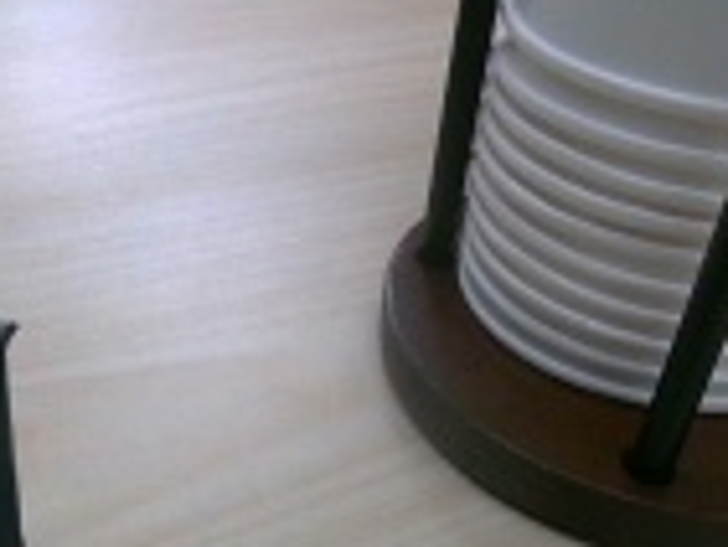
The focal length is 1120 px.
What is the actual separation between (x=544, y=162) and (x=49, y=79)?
0.175 meters

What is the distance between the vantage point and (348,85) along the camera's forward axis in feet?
1.042

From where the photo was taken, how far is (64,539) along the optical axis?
171 millimetres

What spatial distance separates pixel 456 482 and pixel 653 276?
47mm

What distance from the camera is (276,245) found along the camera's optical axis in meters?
0.244

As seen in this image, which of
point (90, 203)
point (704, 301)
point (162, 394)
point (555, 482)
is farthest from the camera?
point (90, 203)

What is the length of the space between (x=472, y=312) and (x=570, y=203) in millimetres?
35

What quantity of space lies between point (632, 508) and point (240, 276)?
98 mm

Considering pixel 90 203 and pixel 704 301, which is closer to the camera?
pixel 704 301

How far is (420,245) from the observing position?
0.715 feet

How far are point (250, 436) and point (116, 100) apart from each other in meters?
0.136

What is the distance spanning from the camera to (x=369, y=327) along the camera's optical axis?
0.222 metres

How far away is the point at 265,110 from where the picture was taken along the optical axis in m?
0.301

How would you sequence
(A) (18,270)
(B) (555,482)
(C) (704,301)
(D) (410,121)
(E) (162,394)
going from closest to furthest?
(C) (704,301) < (B) (555,482) < (E) (162,394) < (A) (18,270) < (D) (410,121)

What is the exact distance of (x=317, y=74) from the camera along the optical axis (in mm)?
323

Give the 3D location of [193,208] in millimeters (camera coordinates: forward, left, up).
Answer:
(255, 39, 15)

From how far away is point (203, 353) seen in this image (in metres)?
0.211

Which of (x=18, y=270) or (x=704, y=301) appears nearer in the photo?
(x=704, y=301)

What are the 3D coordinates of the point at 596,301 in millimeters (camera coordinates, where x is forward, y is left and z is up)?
(181, -37, -5)

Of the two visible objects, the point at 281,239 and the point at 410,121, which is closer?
the point at 281,239

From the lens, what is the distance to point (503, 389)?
18.9 centimetres

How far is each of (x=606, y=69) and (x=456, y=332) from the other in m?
0.056

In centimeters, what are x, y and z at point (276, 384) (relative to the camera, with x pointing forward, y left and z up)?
(20.5, 1.6, -2.0)
